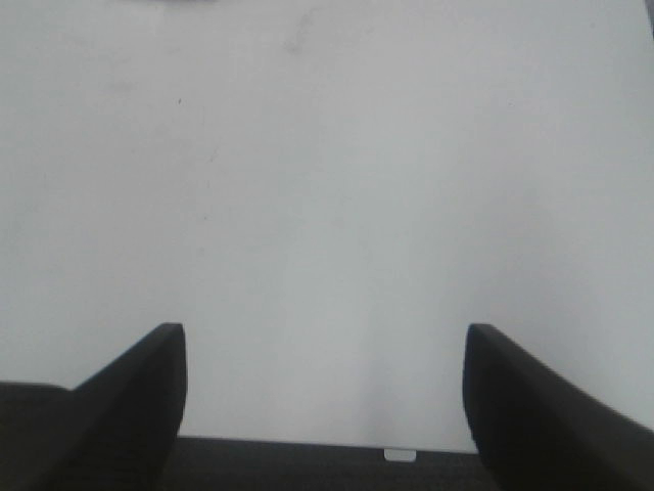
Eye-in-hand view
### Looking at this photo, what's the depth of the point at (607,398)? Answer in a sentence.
Along the camera's viewing axis, the point at (607,398) is 32.4 cm out.

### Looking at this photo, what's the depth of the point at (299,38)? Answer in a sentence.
Along the camera's viewing axis, the point at (299,38) is 43.0 cm out.

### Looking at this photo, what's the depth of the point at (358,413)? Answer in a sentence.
Along the camera's viewing axis, the point at (358,413) is 31.2 cm out.

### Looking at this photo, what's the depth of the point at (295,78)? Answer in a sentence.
Along the camera's viewing axis, the point at (295,78) is 41.3 cm out.

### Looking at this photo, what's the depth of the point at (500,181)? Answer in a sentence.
Along the camera's viewing axis, the point at (500,181) is 38.3 cm out.

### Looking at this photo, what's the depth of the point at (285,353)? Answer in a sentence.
Along the camera's viewing axis, the point at (285,353) is 32.5 cm out.

